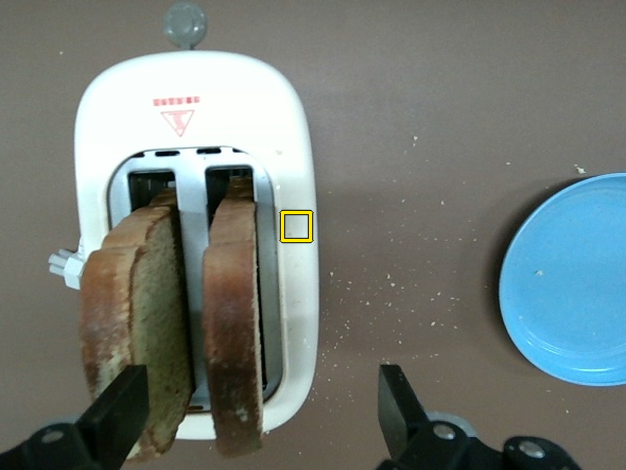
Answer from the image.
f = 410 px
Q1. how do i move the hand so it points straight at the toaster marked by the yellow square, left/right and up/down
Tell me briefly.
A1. 1.4cm right and 5.4cm up, then it's aligned.

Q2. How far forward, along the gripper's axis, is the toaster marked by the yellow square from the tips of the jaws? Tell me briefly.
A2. Close to 5.8cm.

